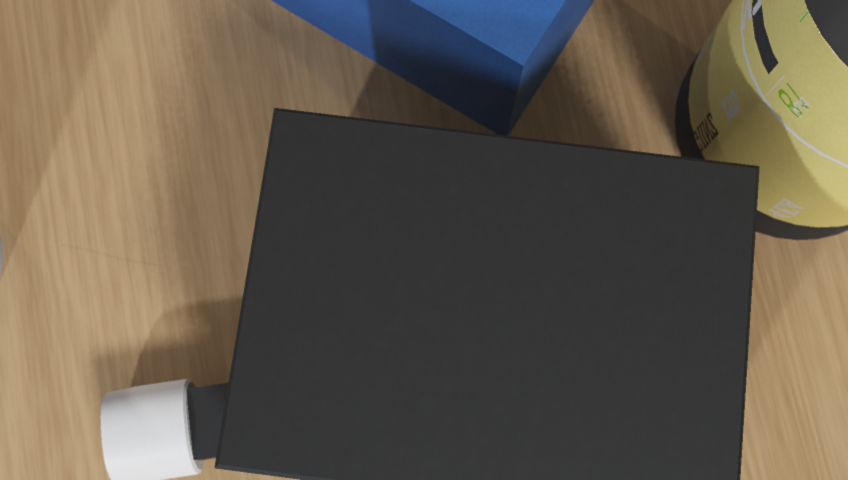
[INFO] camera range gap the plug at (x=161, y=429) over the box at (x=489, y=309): 1.7 in.
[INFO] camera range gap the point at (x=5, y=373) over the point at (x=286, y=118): 2.2 in.
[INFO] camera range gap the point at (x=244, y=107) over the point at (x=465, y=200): 2.9 in.
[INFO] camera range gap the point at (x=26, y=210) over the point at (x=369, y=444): 3.1 in.
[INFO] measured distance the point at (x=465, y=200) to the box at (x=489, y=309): 0.8 in.
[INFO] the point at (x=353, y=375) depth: 7.4 in.
